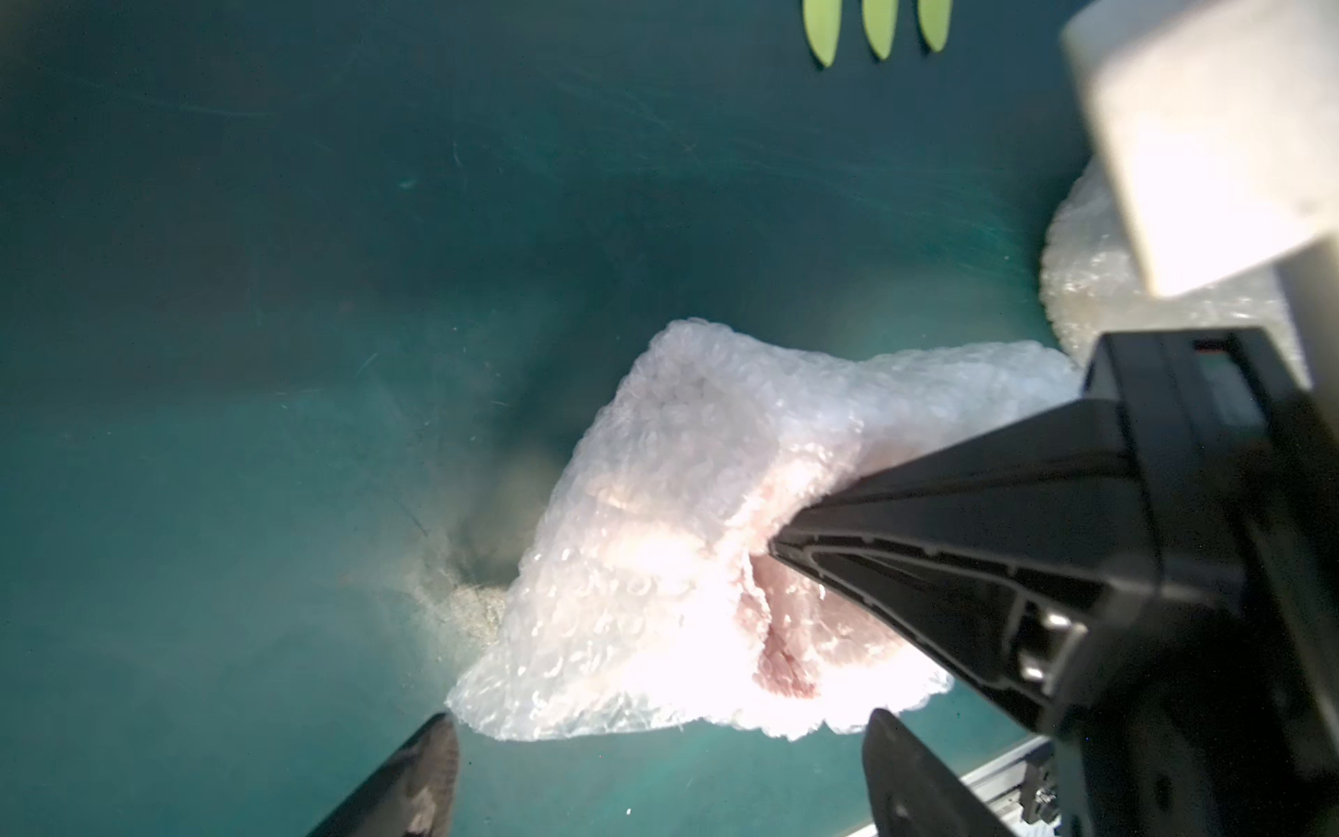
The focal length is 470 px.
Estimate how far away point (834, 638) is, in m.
0.14
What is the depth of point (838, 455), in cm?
12.0
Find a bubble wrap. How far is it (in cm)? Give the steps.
Pixel: (657, 623)
Edge pixels: (751, 728), (776, 347)
Size in the image = sqrt((776 - 751)^2 + (728 - 347)^2) = 382 px
Physical size ≈ 10.6 cm
Distance = focal length * physical size / size in the image = 470 * 10.6 / 382 = 13.0 cm
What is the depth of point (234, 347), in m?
0.14
